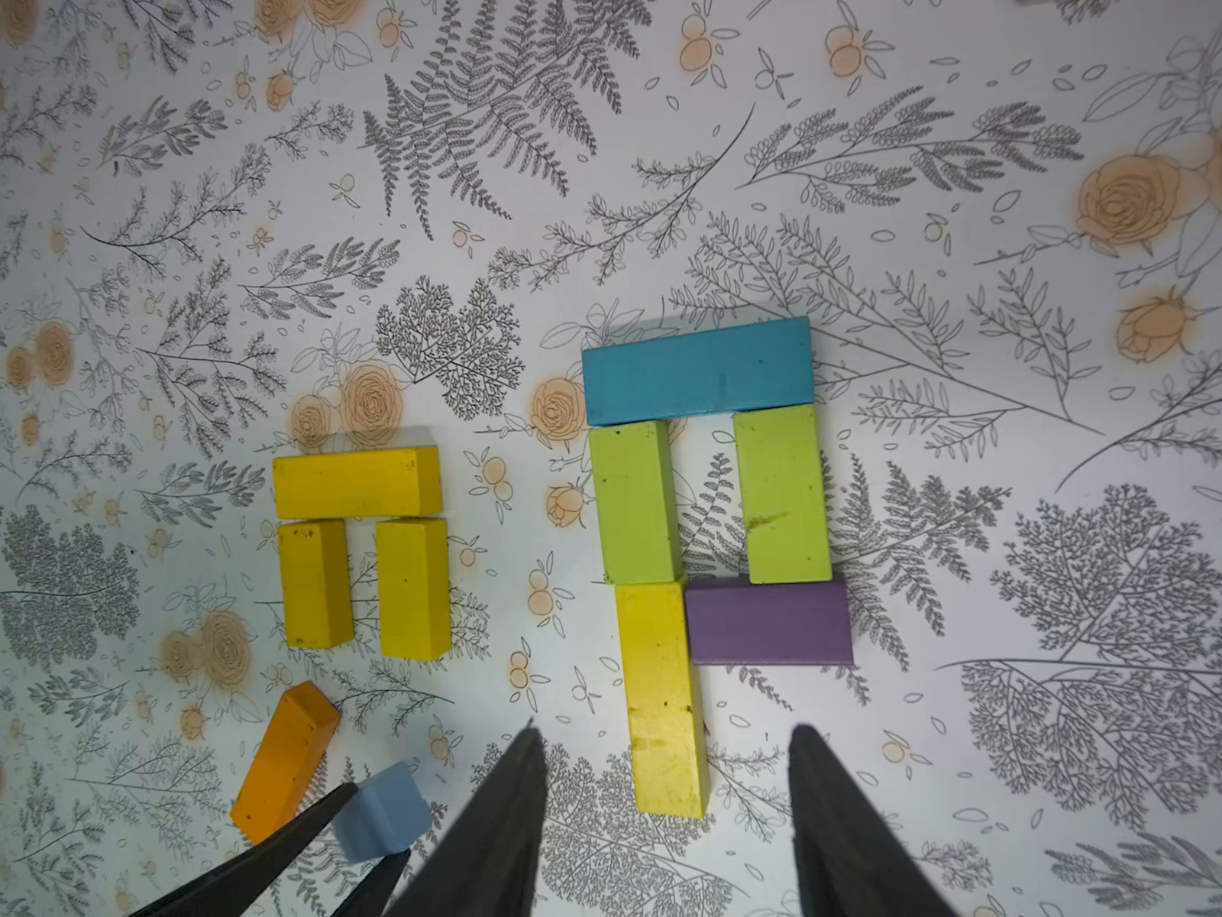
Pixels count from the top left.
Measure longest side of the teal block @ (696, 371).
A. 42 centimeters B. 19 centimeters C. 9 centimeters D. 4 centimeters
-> C.
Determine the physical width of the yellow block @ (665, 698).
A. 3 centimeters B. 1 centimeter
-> A.
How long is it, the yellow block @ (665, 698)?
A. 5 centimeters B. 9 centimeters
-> B.
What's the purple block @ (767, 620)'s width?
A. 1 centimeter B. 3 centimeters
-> B.
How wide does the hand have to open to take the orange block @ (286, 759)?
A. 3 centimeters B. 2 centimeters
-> A.
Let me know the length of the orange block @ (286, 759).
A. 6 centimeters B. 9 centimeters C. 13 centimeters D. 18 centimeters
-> B.
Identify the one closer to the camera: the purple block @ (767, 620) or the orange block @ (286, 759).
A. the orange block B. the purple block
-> B.
